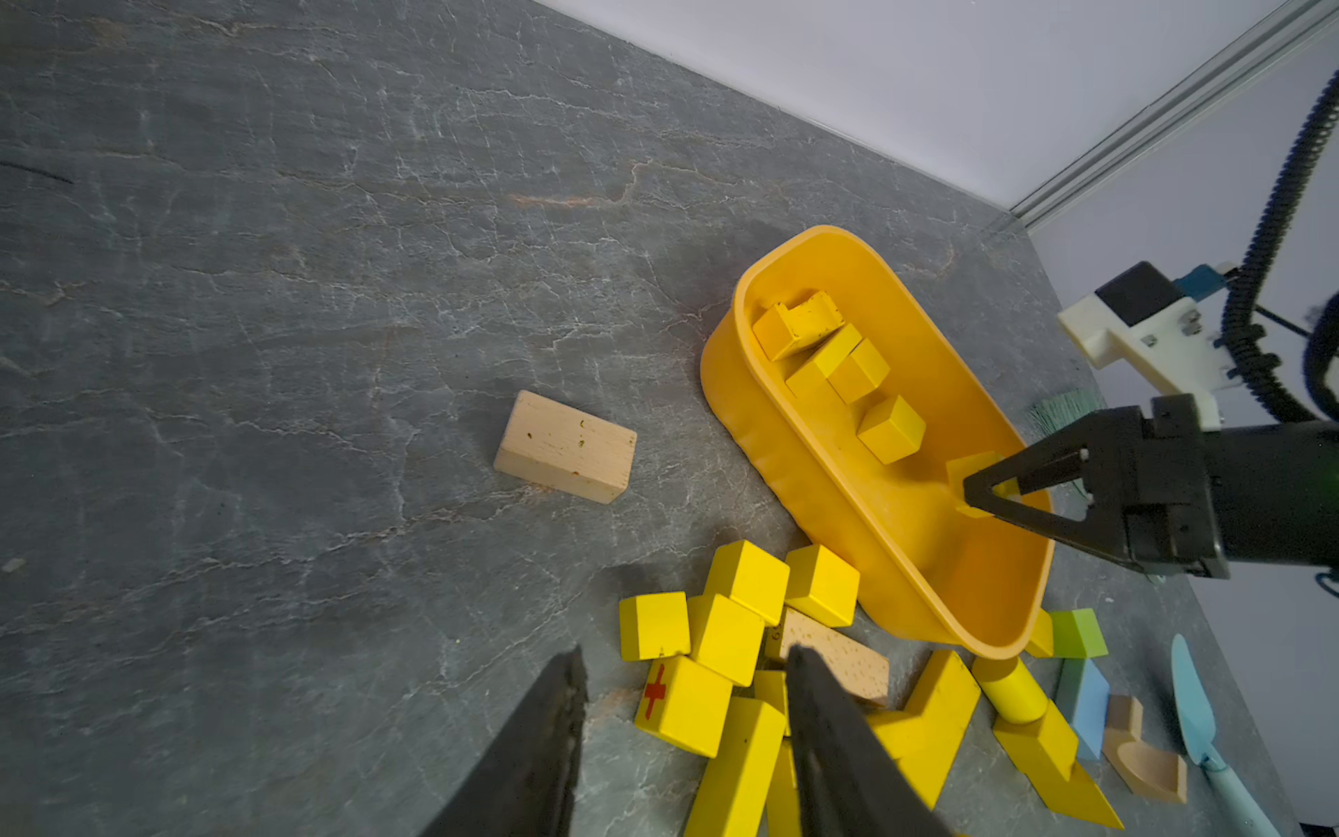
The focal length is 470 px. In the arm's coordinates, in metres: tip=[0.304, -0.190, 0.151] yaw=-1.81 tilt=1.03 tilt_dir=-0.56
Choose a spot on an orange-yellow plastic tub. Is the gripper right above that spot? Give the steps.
Orange-yellow plastic tub: pixel (782, 448)
Going straight down, the gripper lands at: (530, 678)
Error right in the picture ≈ 0.110 m
Error up in the picture ≈ 0.102 m
Picture right, in the arm's axes = (cos(yaw), sin(yaw)) = (cos(-1.81), sin(-1.81)) = (-0.237, -0.972)
Picture up, in the arm's axes = (-sin(yaw), cos(yaw)) = (0.972, -0.237)
Move = error right × picture right + error up × picture up = 0.110 × (-0.237, -0.972) + 0.102 × (0.972, -0.237) = (0.073, -0.131) m
Target = tip + move = (0.304, -0.190) + (0.073, -0.131) = (0.377, -0.321) m
Distance to move = √(0.073² + (-0.131)²) = 0.150 m
Lined up (within 0.02 m)? 0.150 ≥ 0.02, so no
